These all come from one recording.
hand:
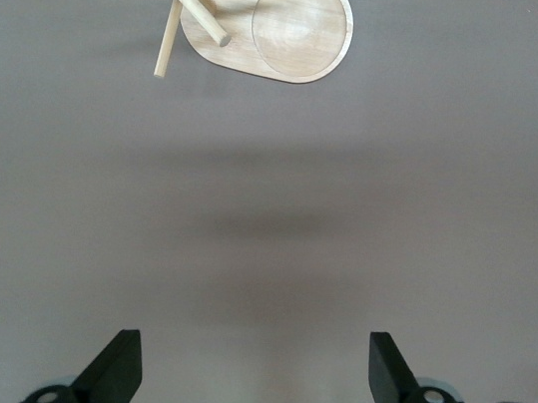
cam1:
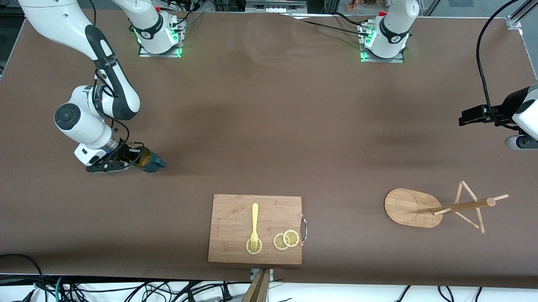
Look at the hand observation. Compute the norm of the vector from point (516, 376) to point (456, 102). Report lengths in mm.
Approximately 482 mm.
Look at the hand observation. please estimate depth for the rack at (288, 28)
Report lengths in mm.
Approximately 480 mm.
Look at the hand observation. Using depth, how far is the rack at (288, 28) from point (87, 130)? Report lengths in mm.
Approximately 301 mm.
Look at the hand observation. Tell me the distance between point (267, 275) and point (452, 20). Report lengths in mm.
Approximately 431 mm.
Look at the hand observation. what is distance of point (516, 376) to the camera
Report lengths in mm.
Approximately 644 mm.
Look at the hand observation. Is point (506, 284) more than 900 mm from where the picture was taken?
No.
